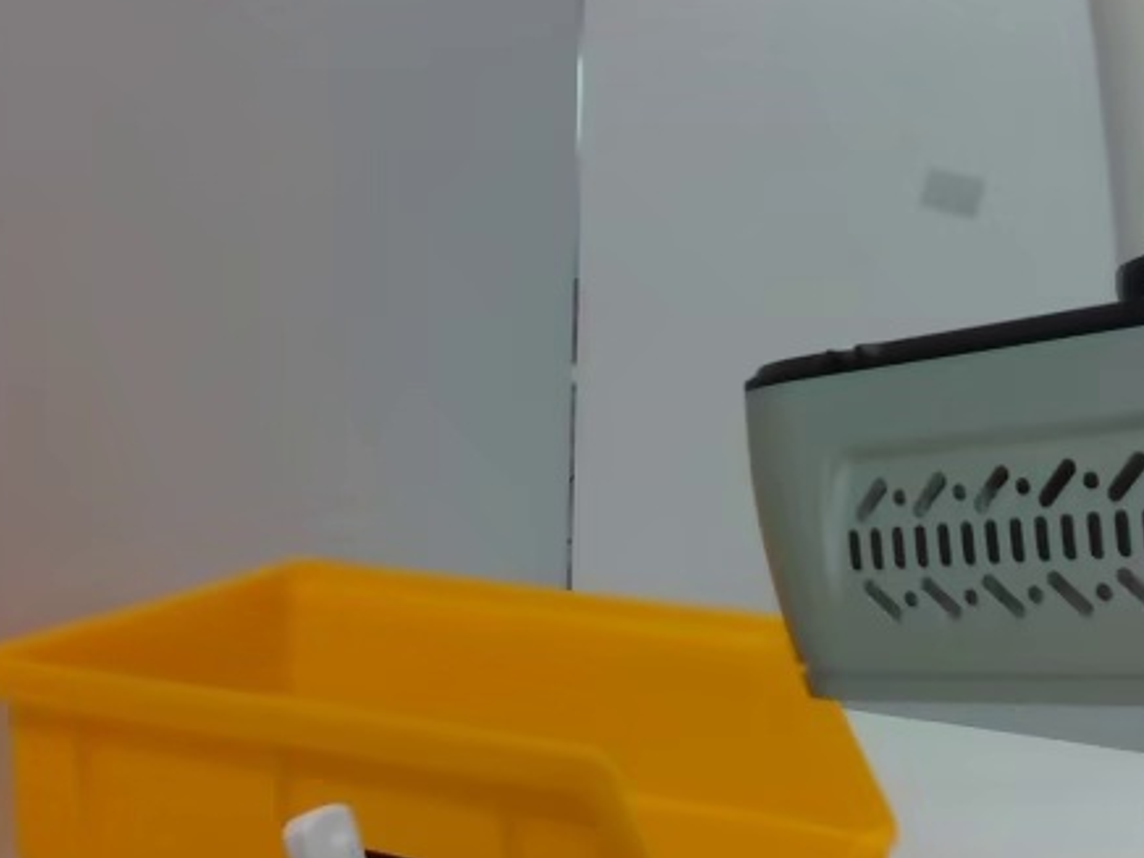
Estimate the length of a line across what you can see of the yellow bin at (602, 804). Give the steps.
Actual span ≈ 24.4 cm
Edges: (18, 816), (890, 820)
Span in pixels = √((890 - 18)² + (820 - 816)²) = 872 px
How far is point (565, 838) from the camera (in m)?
0.371
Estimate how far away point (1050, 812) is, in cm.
68.5
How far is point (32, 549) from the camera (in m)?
0.514
